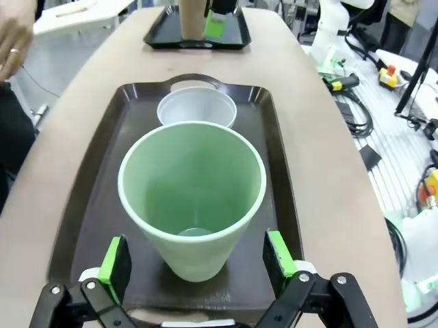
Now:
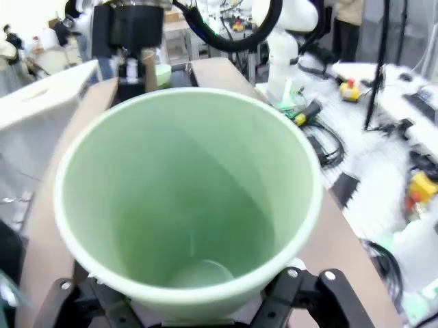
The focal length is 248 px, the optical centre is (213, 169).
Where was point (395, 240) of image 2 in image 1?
[404, 225]
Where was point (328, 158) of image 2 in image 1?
[357, 127]
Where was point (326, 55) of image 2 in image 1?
[370, 41]
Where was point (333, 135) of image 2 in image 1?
[365, 110]
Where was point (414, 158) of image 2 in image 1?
[434, 157]
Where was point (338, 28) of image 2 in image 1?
[388, 22]
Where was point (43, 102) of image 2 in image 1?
[80, 17]
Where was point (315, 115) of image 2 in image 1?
[351, 88]
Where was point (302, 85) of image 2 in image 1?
[344, 57]
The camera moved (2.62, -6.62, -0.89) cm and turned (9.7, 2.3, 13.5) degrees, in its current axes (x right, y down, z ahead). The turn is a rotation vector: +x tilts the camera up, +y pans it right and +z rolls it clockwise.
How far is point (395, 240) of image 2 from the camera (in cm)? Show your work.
Match in image 1: (404, 225)
Lens distortion: too large to triangulate
Estimated depth ≈ 43.7 cm
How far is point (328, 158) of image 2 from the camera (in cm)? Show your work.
Match in image 1: (357, 127)
Lens distortion: too large to triangulate
Estimated depth ≈ 67.7 cm
